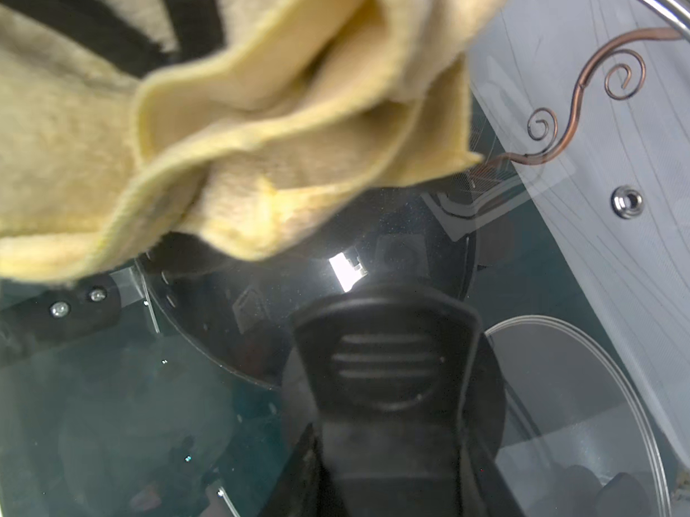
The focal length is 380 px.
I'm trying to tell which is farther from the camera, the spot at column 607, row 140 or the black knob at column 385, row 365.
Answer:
The spot at column 607, row 140, I'd say.
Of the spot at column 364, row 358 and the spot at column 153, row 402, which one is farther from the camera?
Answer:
The spot at column 153, row 402, it's more distant.
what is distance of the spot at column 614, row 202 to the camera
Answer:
Looks like 471 millimeters.
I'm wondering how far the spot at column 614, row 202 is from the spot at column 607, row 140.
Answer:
~79 millimeters
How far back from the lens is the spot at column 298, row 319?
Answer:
79 millimeters from the camera.
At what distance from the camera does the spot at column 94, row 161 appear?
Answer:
I'd say 90 millimeters.
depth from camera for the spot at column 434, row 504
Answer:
Estimated at 76 millimeters.
